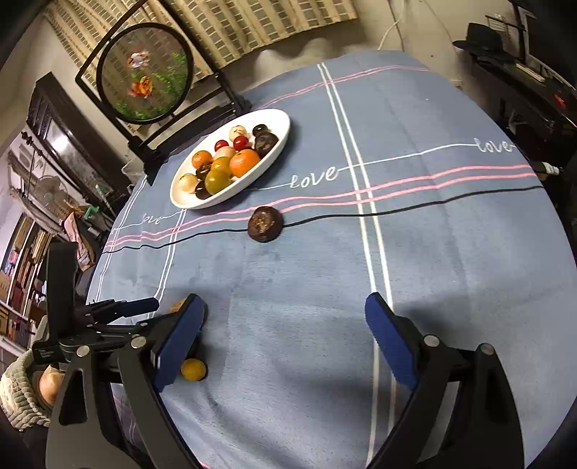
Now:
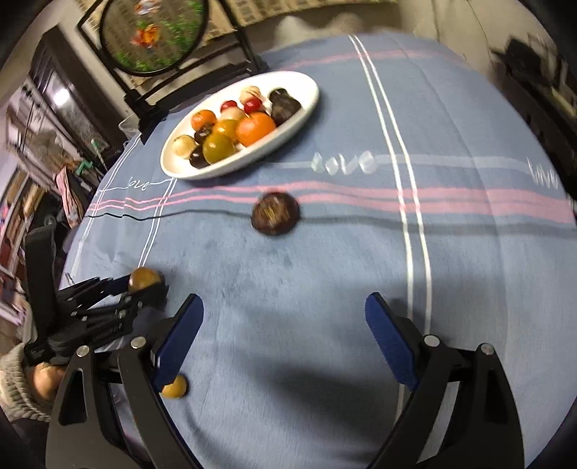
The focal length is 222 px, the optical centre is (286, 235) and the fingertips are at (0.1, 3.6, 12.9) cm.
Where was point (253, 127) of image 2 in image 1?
[242, 161]
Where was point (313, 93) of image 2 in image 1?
[287, 125]
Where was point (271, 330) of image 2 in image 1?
[269, 310]
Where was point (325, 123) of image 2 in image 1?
[298, 149]
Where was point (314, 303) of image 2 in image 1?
[299, 284]
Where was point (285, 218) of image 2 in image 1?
[272, 225]
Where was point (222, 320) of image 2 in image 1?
[232, 309]
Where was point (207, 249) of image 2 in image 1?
[217, 260]
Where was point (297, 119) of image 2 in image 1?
[275, 148]
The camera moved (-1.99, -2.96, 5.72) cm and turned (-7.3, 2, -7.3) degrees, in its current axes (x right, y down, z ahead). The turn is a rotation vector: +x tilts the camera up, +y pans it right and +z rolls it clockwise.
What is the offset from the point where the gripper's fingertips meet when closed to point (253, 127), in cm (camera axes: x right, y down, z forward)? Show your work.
In image 1: (242, 161)
Lens distortion: small
With the camera's turn undone = (242, 161) rotated by (7.3, -2, 7.3) degrees = (244, 121)
Parallax in x = 244 - 253 = -9 px, too small to triangulate
Depth ≈ 22.3 cm
Right of the camera ≈ -3.6 cm
Down from the camera ≈ -12.0 cm
From the fingertips = (right, down, depth) - fingertips = (-3.6, -12.0, 22.3) - (0.1, 3.6, 12.9) = (-3.7, -15.6, 9.4) cm
If I closed now, would that point be between the fingertips? no
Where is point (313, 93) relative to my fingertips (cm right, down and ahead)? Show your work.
In image 1: (287, 125)
Lens distortion: too large to triangulate
Depth ≈ 23.6 cm
Right of the camera ≈ 3.5 cm
Down from the camera ≈ -17.9 cm
From the fingertips = (right, down, depth) - fingertips = (3.5, -17.9, 23.6) - (0.1, 3.6, 12.9) = (3.4, -21.5, 10.7) cm
If I closed now, would that point be between the fingertips? no
